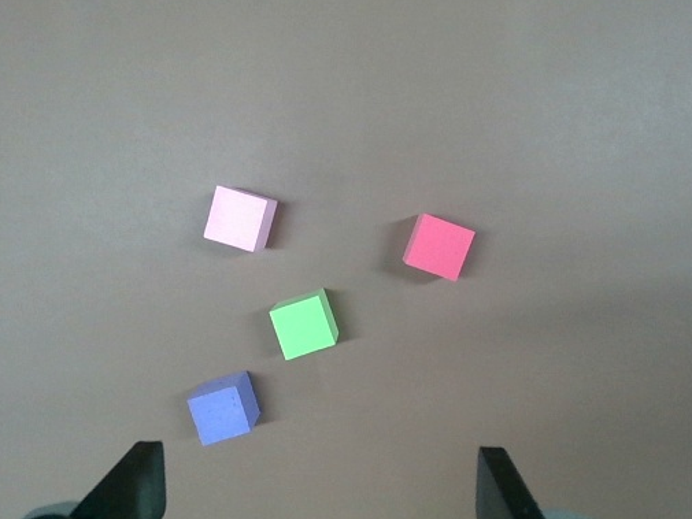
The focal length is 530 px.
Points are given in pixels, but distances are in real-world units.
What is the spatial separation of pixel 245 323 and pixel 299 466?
0.199 m

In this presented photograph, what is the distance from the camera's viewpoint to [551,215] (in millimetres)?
641

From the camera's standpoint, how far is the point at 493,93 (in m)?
0.629

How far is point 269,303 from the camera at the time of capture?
0.664m

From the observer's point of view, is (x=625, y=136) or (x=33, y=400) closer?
(x=625, y=136)

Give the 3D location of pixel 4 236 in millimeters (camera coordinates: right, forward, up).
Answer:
(-426, 666, 29)

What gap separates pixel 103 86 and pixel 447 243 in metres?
0.449

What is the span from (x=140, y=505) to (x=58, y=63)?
65.9 centimetres

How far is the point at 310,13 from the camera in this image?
0.627m

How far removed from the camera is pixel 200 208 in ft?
2.148

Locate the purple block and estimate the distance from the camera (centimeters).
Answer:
[224, 410], 61.8 centimeters

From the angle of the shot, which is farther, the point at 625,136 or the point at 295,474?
the point at 295,474

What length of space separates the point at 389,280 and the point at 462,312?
0.099 meters

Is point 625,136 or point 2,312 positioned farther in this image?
point 2,312

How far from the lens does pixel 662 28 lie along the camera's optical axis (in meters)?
0.615

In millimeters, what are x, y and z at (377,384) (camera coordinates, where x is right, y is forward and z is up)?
(40, 669, -158)

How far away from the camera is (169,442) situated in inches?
26.99

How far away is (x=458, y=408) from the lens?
26.31 inches
